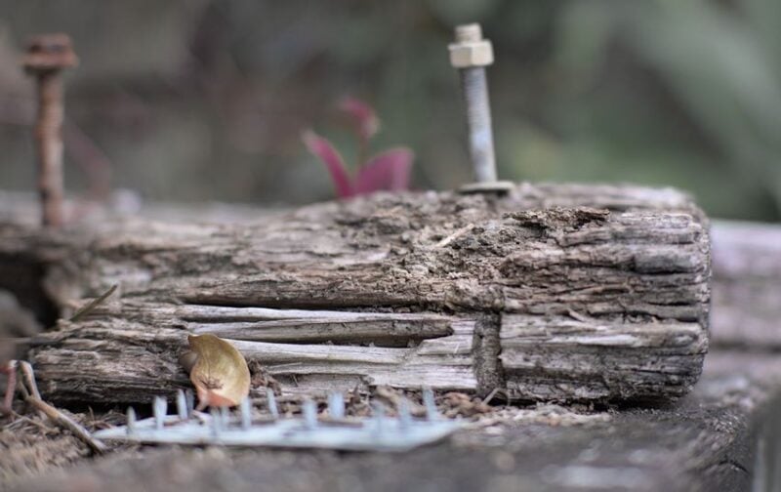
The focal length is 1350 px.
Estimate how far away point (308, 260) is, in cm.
50.8
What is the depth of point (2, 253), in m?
0.596
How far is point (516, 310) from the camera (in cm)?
46.7
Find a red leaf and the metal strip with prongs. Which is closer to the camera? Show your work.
Red leaf: at (330, 162), depth ≈ 60.5 cm
Metal strip with prongs: at (288, 427), depth ≈ 43.5 cm
Depths: 43.5 < 60.5
Answer: metal strip with prongs
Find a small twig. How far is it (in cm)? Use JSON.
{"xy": [54, 411], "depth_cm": 47.6}
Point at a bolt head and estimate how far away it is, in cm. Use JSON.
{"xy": [49, 54], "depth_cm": 57.6}
